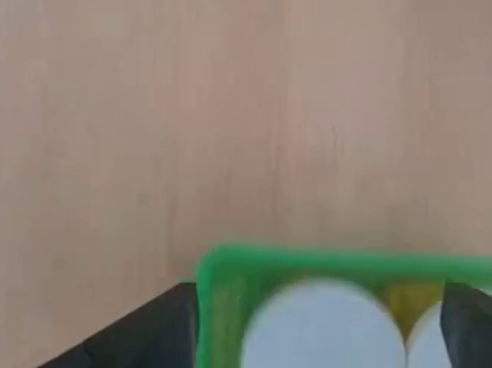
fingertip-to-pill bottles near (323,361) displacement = 0.4 centimeters to the right, then 2.0 centimeters down, then 1.2 centimeters forward
